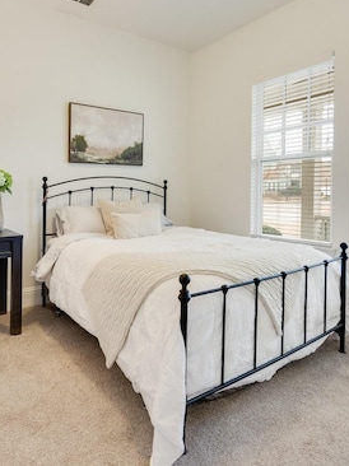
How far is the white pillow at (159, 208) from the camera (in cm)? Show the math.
Endpoints: (147, 202), (172, 226)
Actual size: about 36.1 cm
Size in the image = sqrt((172 - 147)^2 + (226 - 202)^2) = 35 px
Focal length: about 330 px
Depth = focal length * actual size / size in the image = 330 * 36.1 / 35 = 340.4 cm
